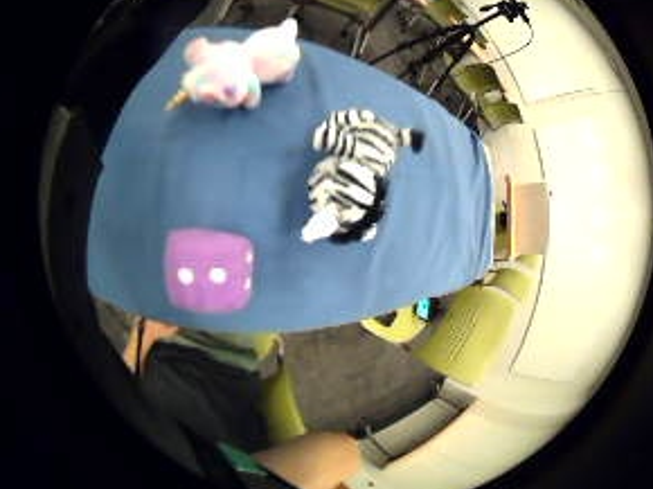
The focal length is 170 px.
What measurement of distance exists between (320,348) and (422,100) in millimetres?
1510

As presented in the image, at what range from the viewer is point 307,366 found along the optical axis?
121.6 cm

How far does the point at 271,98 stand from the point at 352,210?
0.199m

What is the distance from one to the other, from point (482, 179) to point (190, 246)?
26.51 inches

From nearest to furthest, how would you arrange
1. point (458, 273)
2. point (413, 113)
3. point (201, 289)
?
point (201, 289) → point (413, 113) → point (458, 273)

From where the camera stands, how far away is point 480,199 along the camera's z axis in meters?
0.366

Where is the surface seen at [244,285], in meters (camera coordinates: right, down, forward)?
(-0.072, 0.036, 0.141)

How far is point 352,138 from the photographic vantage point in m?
0.153

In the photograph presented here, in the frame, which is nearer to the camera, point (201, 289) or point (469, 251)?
point (201, 289)

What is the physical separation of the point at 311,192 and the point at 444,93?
2298mm

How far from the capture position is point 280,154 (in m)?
0.196

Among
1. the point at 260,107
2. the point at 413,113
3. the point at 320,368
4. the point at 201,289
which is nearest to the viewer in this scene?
the point at 201,289

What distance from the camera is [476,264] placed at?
1.258ft

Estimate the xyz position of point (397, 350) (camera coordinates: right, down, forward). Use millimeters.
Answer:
(671, 1076, 1455)

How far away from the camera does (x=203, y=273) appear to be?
11.8 centimetres

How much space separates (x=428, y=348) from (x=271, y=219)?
97.7 cm

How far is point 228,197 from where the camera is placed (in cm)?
18.4

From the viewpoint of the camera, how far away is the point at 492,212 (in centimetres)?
40.1

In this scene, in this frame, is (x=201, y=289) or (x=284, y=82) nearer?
(x=201, y=289)

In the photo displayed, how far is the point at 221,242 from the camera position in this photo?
0.131m

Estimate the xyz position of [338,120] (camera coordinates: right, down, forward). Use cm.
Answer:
(1.1, -14.1, 16.3)

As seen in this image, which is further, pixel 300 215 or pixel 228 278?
pixel 300 215

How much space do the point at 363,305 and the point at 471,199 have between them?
40.2 cm
